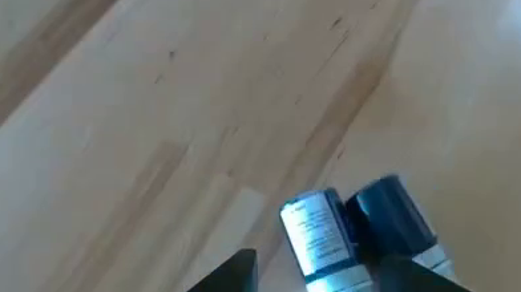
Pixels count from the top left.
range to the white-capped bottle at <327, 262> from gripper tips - 1.3cm
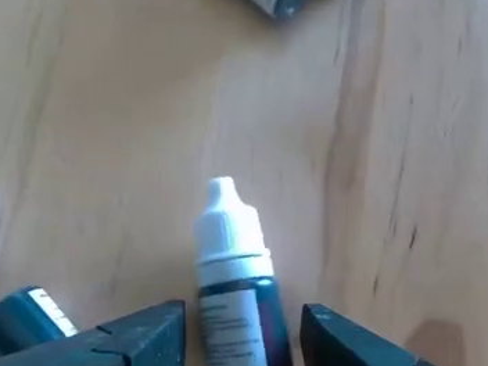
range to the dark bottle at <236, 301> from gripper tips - 1.4cm
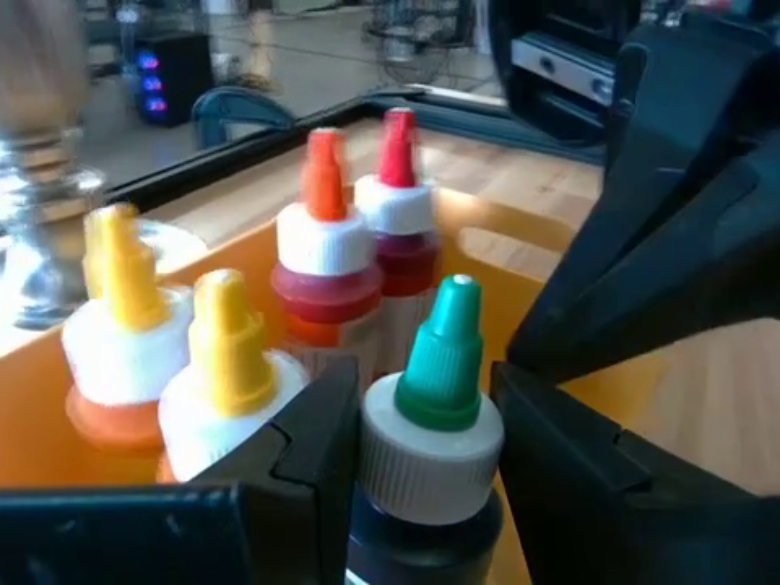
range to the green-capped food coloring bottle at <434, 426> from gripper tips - 2.0cm
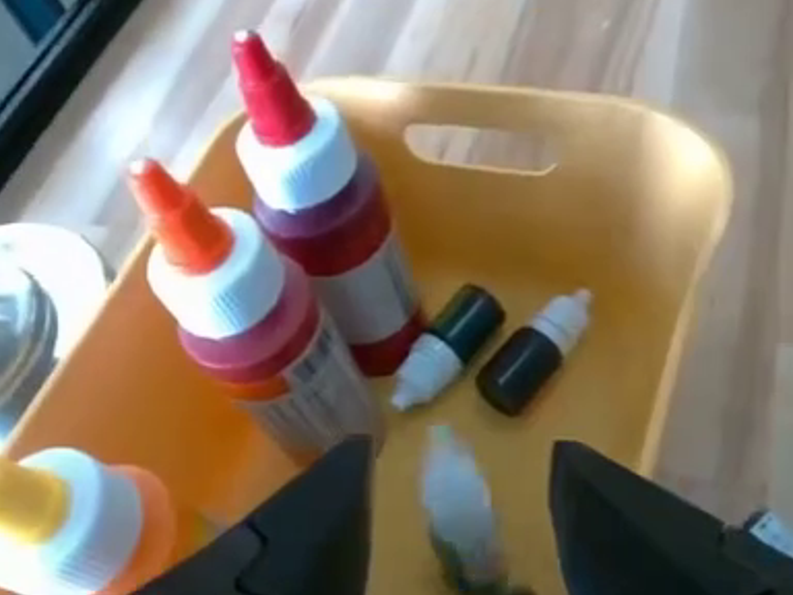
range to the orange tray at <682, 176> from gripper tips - 10.4cm
